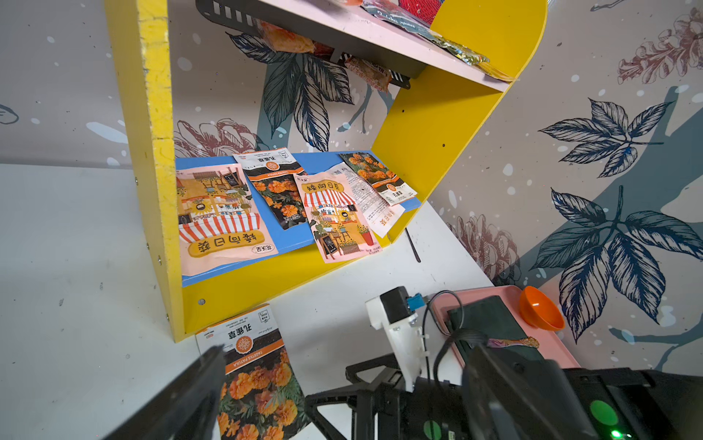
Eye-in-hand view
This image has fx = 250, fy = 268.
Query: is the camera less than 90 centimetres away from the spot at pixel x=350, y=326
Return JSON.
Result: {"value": true}
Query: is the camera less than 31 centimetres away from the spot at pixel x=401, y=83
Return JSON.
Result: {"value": false}
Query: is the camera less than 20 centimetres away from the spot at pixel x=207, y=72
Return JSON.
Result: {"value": false}
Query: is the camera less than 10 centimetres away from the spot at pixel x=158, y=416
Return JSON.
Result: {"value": true}
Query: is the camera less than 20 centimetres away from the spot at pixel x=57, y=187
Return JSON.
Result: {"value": false}
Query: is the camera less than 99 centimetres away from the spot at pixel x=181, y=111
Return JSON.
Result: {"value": true}
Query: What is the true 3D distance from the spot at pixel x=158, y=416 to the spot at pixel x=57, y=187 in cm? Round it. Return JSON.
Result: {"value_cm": 58}
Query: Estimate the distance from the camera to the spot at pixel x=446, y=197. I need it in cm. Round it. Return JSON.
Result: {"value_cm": 94}
